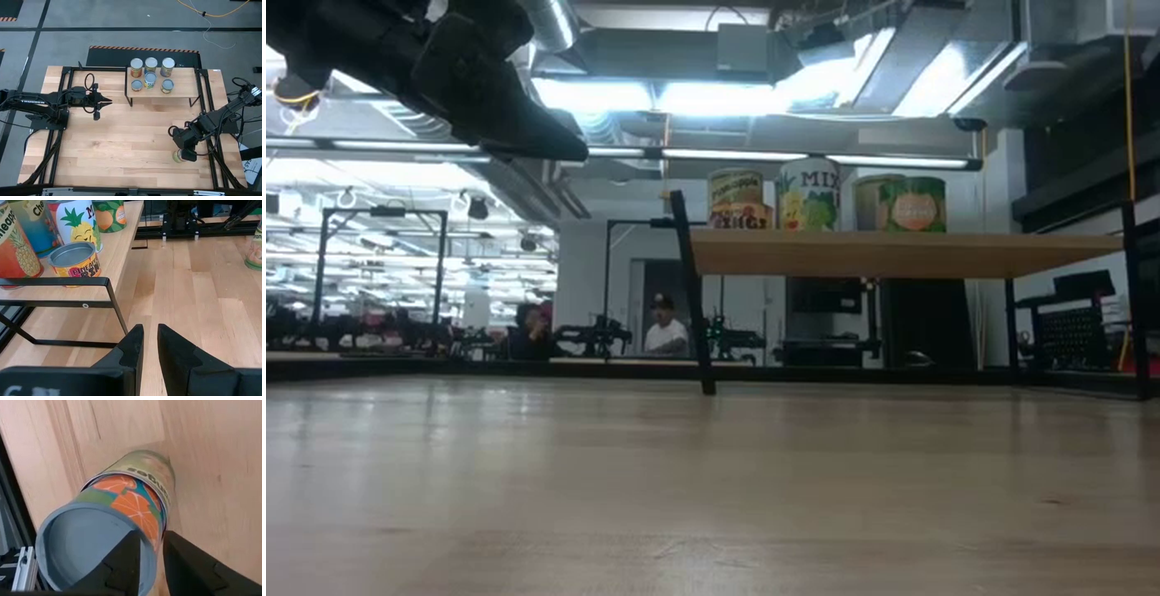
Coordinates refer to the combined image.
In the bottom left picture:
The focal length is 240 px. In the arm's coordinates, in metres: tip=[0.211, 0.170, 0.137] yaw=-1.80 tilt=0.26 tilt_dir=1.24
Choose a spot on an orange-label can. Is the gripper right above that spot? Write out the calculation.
Orange-label can: at (118, 517)
Spot straight below the gripper: (165, 511)
Offset right in the image: about -0.015 m
Offset up in the image: about 0.012 m, after correcting for the viewing angle (in raw pixels, the point is below the landing spot)
Image right, in the arm's axes = (cos(yaw), sin(yaw)) = (cos(-1.80), sin(-1.80)) = (-0.227, -0.974)
Image up, in the arm's axes = (-sin(yaw), cos(yaw)) = (0.974, -0.227)
Move = offset right * image right + offset up * image up = -0.015 * (-0.227, -0.974) + 0.012 * (0.974, -0.227) = (0.015, 0.012) m
Target = tip + move = (0.211, 0.170) + (0.015, 0.012) = (0.226, 0.182) m
Distance to move = sqrt(0.015^2 + 0.012^2) = 0.019 m
Lined up (within 0.02 m)? 0.019 < 0.02, so yes
